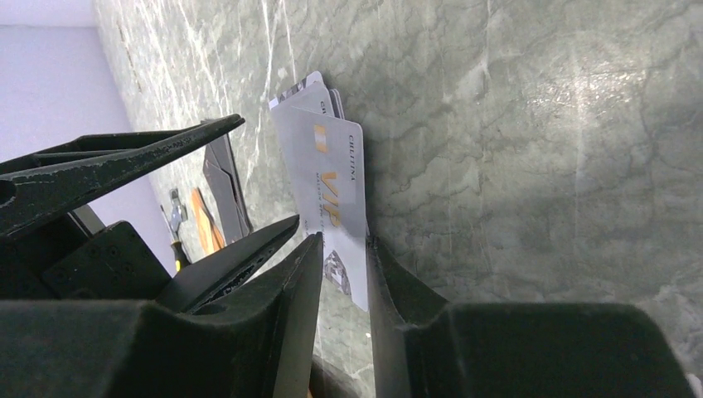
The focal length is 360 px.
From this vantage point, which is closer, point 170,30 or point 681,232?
point 681,232

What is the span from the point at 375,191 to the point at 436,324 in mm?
105

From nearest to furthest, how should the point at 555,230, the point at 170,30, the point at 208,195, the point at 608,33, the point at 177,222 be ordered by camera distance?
the point at 608,33 < the point at 555,230 < the point at 170,30 < the point at 208,195 < the point at 177,222

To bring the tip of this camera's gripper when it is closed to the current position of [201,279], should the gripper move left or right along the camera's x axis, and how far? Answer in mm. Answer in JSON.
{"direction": "left", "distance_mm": 63}

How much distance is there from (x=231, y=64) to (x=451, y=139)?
167 mm

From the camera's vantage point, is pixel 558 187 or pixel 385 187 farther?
pixel 385 187

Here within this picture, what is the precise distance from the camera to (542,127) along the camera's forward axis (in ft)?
0.27

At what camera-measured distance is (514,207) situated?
9.6cm

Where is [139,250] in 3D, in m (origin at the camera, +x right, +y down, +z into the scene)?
(-0.109, 0.027, 0.178)

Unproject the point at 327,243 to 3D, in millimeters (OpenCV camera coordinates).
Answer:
(-15, 23, 179)

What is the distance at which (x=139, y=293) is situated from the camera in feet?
0.55

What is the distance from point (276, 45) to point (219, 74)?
0.09m

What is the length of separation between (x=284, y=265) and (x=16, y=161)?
0.12 m

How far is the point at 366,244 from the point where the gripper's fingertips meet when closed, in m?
0.01

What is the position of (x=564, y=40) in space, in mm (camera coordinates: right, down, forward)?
(43, -33, 75)

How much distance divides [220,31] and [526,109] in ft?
0.65

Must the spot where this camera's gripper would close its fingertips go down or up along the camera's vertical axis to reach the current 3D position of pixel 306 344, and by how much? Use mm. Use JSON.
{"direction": "down", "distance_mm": 24}

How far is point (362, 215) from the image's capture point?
14.8 centimetres

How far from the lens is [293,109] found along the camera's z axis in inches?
6.57

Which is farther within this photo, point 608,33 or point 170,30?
point 170,30

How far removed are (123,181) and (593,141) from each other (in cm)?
14.3

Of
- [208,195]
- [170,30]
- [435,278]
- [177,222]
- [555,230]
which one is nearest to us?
[555,230]

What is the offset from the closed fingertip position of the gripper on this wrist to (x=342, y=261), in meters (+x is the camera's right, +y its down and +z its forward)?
(-0.002, 0.012, 0.024)

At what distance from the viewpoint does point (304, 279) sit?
0.10 meters

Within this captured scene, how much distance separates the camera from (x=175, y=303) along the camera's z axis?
0.15 meters

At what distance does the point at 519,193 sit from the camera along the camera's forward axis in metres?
0.09

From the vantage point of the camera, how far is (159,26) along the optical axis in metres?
0.33
